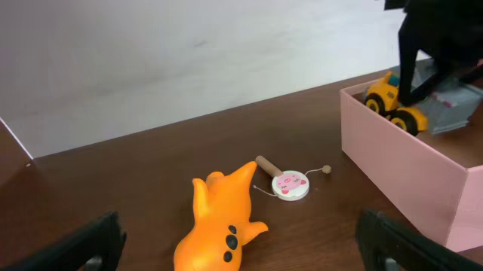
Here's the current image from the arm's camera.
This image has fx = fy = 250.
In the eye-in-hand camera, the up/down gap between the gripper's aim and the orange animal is 10.9 cm down.
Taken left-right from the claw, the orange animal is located 2.9 cm to the left.
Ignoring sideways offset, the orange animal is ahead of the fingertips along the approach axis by 7.6 cm.
